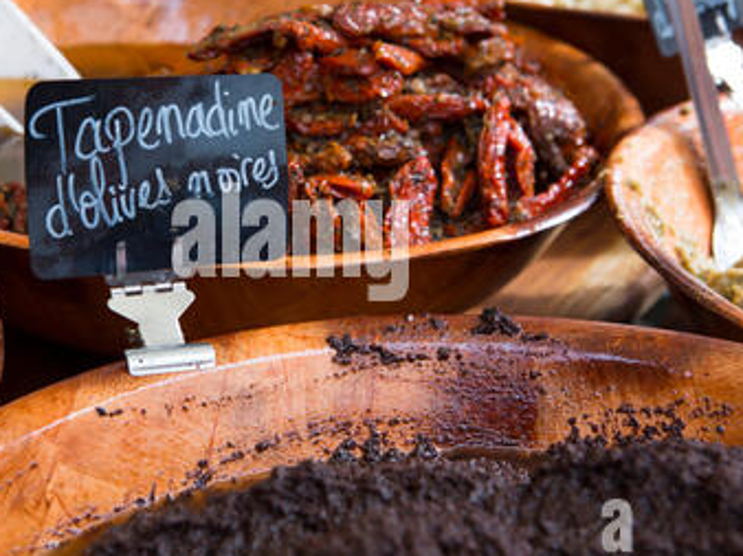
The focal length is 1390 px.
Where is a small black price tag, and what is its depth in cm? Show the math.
Pixel: (150, 170)
Opposite edges: (29, 201), (284, 135)
Apparent size = sqrt((284 - 29)**2 + (201 - 135)**2) = 263 px
Physical size ~ 10.3 cm
Depth = focal length * physical size / apparent size = 1390 * 10.3 / 263 = 54.4 cm
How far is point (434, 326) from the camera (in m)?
0.564
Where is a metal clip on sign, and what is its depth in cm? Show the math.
Pixel: (157, 324)
Opposite edges: (115, 256), (185, 370)
Apparent size = sqrt((185 - 115)**2 + (370 - 256)**2) = 134 px
Physical size ~ 5.4 cm
Depth = focal length * physical size / apparent size = 1390 * 5.4 / 134 = 56.0 cm
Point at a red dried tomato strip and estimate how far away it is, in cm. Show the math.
Pixel: (495, 161)
Opposite edges: (493, 225), (497, 95)
Apparent size = sqrt((497 - 493)**2 + (225 - 95)**2) = 130 px
Physical size ~ 6.3 cm
Depth = focal length * physical size / apparent size = 1390 * 6.3 / 130 = 67.4 cm
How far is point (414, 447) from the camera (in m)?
0.547
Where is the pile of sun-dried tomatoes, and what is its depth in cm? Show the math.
Pixel: (416, 110)
Opposite edges: (209, 36), (588, 172)
Apparent size = sqrt((588 - 209)**2 + (172 - 36)**2) = 403 px
Physical size ~ 19.8 cm
Depth = focal length * physical size / apparent size = 1390 * 19.8 / 403 = 68.3 cm
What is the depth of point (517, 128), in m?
0.690
